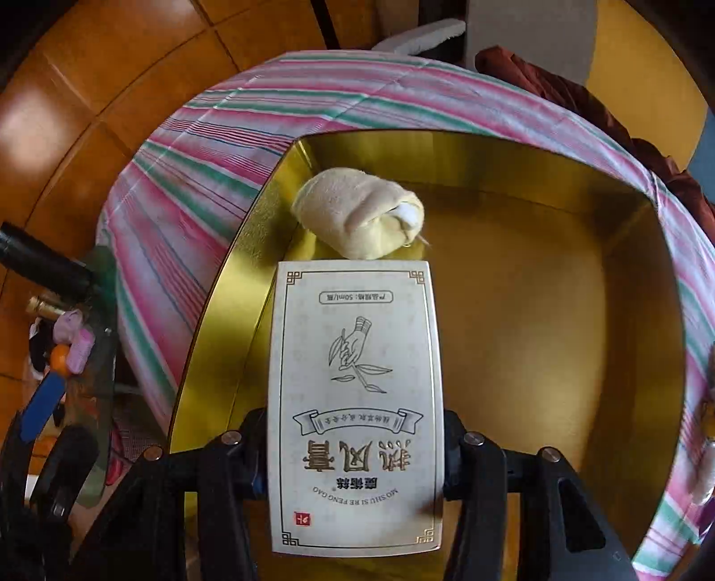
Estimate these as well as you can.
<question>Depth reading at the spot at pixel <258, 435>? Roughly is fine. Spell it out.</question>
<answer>Seventy-eight millimetres.</answer>
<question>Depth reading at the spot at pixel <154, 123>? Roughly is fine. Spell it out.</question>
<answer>Four hundred forty-three millimetres.</answer>
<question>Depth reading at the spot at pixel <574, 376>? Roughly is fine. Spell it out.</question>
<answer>One hundred twenty-one millimetres.</answer>
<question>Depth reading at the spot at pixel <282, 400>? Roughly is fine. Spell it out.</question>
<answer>Seventy-five millimetres.</answer>
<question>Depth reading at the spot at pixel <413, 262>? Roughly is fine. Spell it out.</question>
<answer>Ninety-two millimetres.</answer>
